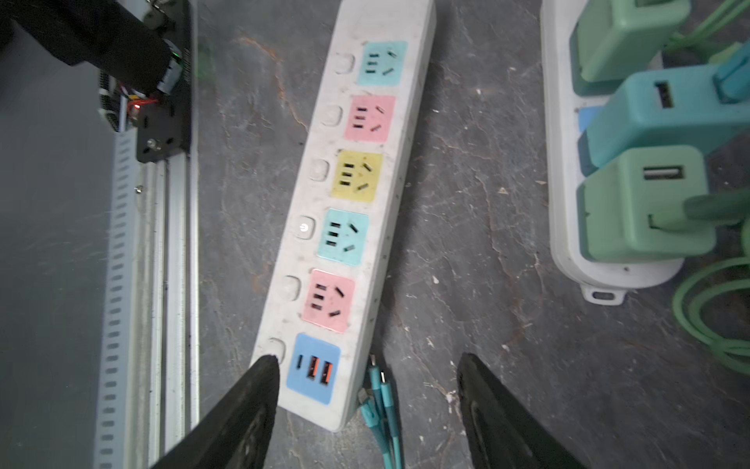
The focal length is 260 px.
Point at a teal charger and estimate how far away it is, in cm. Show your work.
Location: (665, 108)
Endpoints: (653, 70), (667, 145)
Size in the image = sqrt((667 - 653)^2 + (145 - 70)^2) = 76 px
True size: about 3.0 cm
Distance from the camera = focal length * true size / size in the image = 260 * 3.0 / 76 = 10.3 cm
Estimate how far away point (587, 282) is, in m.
0.147
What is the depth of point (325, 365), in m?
0.173
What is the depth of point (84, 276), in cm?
30.0
